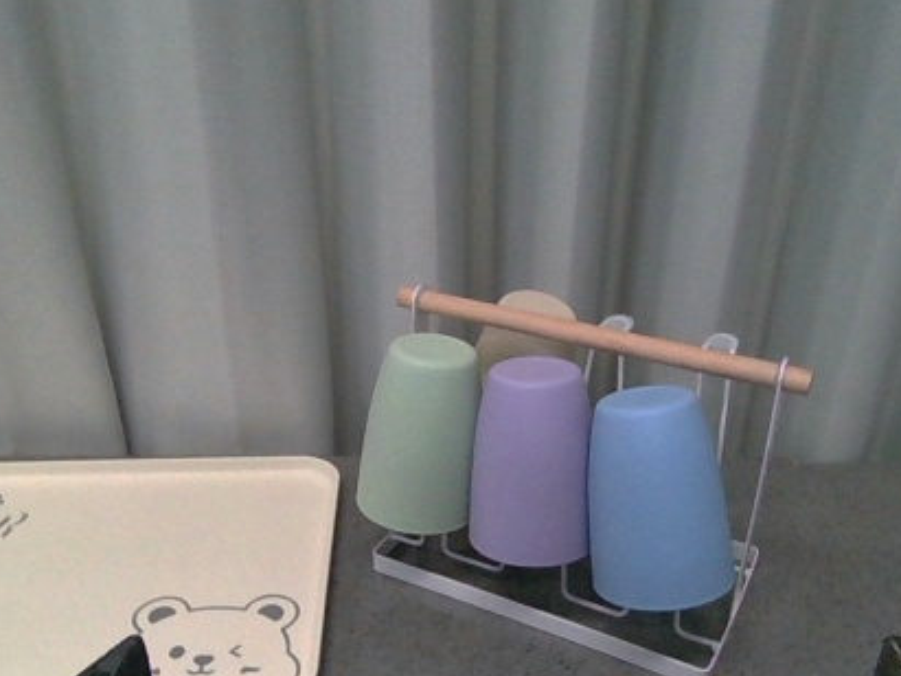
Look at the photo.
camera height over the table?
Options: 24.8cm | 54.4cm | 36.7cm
36.7cm

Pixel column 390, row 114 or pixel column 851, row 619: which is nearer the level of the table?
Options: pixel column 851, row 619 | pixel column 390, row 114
pixel column 851, row 619

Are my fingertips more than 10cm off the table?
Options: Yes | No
Yes

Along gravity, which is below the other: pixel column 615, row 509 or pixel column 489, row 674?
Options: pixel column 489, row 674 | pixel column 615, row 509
pixel column 489, row 674

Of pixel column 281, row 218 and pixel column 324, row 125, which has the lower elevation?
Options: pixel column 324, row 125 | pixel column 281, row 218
pixel column 281, row 218

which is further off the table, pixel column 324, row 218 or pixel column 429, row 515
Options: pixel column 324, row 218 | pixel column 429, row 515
pixel column 324, row 218

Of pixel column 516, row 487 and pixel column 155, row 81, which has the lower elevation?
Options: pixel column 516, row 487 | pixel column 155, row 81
pixel column 516, row 487

